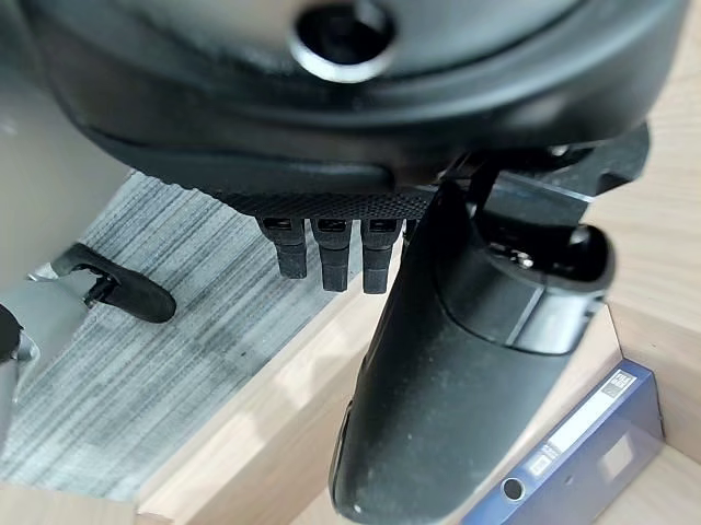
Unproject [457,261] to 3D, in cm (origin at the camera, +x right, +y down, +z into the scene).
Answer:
(1.4, -0.2, 5.2)

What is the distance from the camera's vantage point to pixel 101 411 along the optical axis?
0.593 metres

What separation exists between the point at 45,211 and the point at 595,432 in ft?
1.647

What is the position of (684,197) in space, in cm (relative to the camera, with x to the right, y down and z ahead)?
(22.9, -5.6, 23.5)

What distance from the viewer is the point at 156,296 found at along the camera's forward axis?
0.552 meters

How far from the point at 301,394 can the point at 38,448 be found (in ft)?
1.500

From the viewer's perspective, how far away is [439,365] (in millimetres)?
57

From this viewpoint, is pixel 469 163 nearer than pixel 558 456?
Yes

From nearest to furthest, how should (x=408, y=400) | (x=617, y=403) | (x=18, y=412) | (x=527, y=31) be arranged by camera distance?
(x=527, y=31) < (x=408, y=400) < (x=617, y=403) < (x=18, y=412)

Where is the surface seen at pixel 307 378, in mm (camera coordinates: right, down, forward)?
(-114, 206, 657)

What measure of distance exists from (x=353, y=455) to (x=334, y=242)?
103mm

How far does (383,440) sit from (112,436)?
767mm

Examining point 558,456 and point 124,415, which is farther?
point 124,415

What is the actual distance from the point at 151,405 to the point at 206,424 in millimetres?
106

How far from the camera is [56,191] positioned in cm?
12.8

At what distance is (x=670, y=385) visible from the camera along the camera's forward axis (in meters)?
0.368

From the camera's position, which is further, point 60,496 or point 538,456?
point 60,496

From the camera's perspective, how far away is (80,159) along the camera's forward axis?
4.84 inches

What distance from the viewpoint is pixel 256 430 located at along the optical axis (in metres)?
0.645

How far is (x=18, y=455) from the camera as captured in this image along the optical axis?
0.558 metres

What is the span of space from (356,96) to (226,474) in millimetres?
777

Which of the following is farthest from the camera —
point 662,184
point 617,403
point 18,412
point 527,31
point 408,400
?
point 18,412

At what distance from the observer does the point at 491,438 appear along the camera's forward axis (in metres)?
0.063
